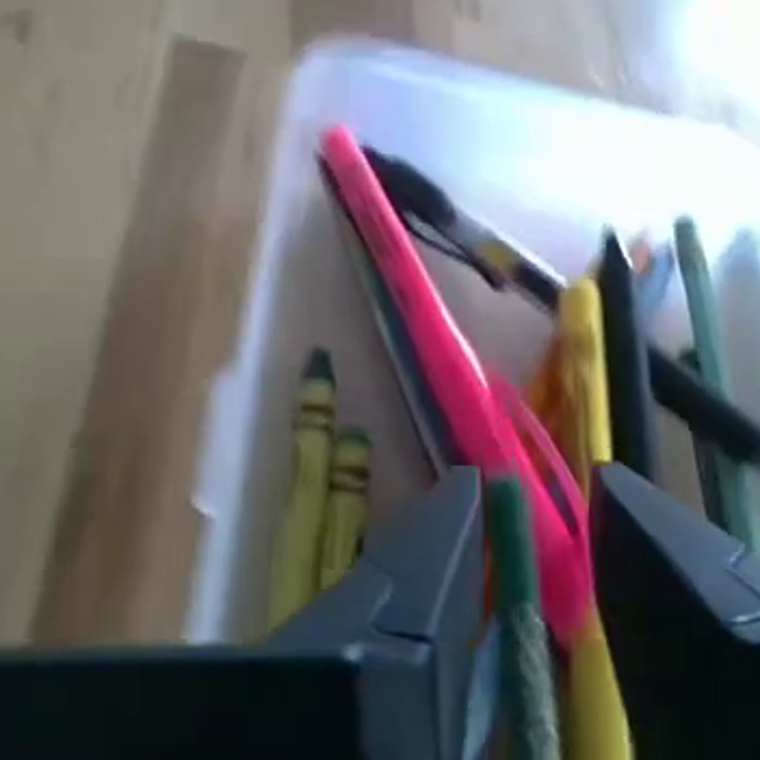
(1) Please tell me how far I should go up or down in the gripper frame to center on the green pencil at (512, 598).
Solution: 1.0 inches down
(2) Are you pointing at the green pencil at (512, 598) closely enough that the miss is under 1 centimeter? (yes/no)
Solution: no
